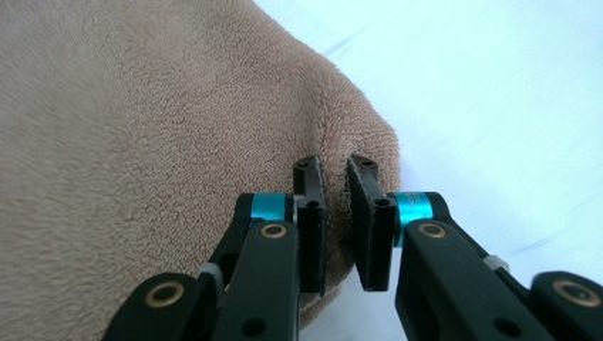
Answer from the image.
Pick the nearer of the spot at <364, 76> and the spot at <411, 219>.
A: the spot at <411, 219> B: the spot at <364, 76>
A: the spot at <411, 219>
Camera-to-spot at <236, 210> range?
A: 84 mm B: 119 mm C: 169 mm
A: 84 mm
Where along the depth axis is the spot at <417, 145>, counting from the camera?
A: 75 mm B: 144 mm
B: 144 mm
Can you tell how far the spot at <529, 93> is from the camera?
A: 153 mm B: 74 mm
A: 153 mm
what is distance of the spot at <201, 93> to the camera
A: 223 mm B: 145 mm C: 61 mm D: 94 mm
B: 145 mm
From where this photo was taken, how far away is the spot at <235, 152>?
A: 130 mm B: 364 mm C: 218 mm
A: 130 mm
